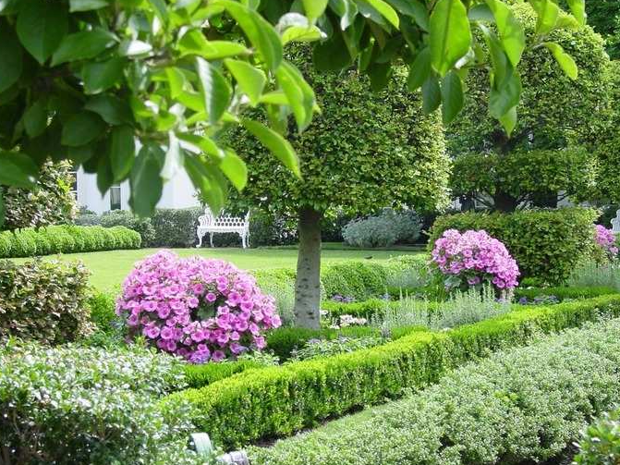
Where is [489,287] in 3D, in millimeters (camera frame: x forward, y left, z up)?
(9430, -2088, -635)

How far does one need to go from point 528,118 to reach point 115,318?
20.8ft

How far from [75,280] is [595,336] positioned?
168 inches

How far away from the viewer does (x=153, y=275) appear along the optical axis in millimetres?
6236

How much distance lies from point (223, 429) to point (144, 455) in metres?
1.66

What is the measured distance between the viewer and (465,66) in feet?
5.14

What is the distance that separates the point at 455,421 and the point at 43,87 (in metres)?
3.62

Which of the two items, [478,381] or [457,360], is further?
[457,360]

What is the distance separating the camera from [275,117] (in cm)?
122

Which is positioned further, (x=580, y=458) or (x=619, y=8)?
(x=619, y=8)

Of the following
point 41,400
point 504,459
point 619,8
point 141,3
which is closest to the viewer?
point 141,3

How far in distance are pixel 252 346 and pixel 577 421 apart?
2.41 metres

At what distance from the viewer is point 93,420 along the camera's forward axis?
3.12 metres

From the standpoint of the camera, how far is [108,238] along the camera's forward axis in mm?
21300

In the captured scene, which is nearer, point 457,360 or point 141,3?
point 141,3

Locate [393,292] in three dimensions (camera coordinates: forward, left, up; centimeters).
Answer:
(1155, -119, -86)

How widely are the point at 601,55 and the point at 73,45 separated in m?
11.4

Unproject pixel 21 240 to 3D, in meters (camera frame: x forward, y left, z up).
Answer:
(17.66, 6.29, -0.18)

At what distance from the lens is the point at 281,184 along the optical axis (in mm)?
7296

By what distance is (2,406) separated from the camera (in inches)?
127

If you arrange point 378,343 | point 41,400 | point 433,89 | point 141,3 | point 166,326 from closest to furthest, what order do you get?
point 141,3 < point 433,89 < point 41,400 < point 166,326 < point 378,343

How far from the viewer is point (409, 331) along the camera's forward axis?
7.28m

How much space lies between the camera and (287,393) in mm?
5272
